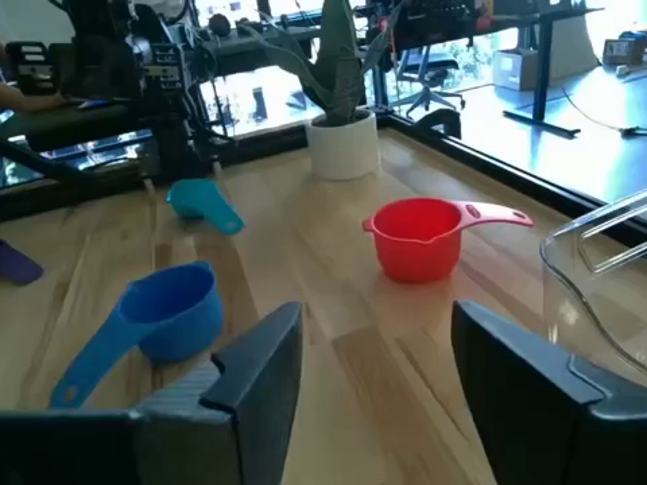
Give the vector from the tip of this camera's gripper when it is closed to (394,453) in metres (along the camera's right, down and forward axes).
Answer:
(0.025, 0.101, 0.137)

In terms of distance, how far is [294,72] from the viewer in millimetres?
540

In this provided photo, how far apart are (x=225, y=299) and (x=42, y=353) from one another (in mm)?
157

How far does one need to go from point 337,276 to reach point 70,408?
0.741ft

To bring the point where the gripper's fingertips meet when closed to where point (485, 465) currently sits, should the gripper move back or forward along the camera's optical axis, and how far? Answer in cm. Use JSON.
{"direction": "forward", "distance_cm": 12.1}

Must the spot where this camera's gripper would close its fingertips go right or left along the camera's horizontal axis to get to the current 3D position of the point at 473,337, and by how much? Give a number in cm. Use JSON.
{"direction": "right", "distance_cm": 1.7}

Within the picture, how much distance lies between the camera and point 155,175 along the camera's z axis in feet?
2.269

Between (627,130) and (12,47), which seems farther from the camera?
(627,130)

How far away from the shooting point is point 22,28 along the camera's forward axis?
9.027ft

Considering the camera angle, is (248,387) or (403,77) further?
(403,77)

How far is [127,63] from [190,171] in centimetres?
23.8

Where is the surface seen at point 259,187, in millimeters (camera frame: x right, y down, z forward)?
(-91, -78, 631)

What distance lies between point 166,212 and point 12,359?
0.890 feet

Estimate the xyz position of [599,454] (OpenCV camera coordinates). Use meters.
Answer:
(0.035, 0.027, 0.054)

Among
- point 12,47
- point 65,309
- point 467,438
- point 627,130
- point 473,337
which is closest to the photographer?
point 473,337

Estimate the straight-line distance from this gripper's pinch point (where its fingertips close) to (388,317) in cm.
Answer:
24.3

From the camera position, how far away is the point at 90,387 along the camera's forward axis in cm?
28.0

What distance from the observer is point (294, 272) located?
423mm

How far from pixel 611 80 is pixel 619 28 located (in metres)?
0.593

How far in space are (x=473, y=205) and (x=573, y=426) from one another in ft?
1.130

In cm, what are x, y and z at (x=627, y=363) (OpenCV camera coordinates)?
(19.4, 7.7, 26.9)

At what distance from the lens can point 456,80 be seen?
3.697m

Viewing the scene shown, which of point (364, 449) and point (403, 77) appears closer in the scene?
point (364, 449)

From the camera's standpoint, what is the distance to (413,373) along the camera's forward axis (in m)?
0.293

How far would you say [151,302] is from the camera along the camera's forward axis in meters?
0.368

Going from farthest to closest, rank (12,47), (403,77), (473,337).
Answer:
1. (403,77)
2. (12,47)
3. (473,337)

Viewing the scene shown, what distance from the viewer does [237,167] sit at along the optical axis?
0.724 m
